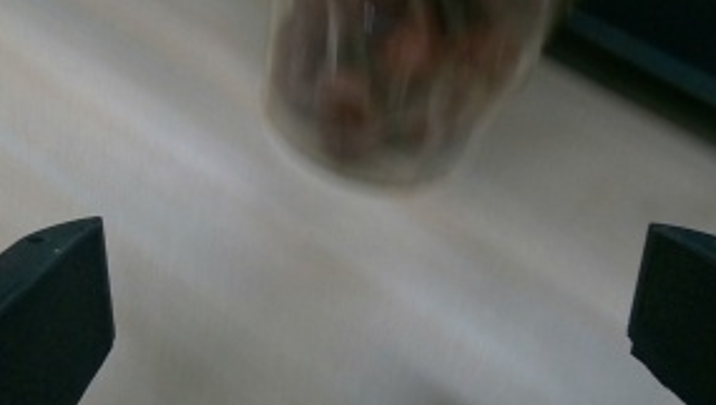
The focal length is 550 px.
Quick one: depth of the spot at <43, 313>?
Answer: Roughly 0.063 m from the viewpoint.
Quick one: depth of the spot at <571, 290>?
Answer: Roughly 0.140 m from the viewpoint.
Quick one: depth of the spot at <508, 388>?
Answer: Roughly 0.123 m from the viewpoint.
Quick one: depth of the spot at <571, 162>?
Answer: Roughly 0.163 m from the viewpoint.
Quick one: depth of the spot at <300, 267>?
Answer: Roughly 0.127 m from the viewpoint.
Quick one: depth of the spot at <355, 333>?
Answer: Roughly 0.122 m from the viewpoint.
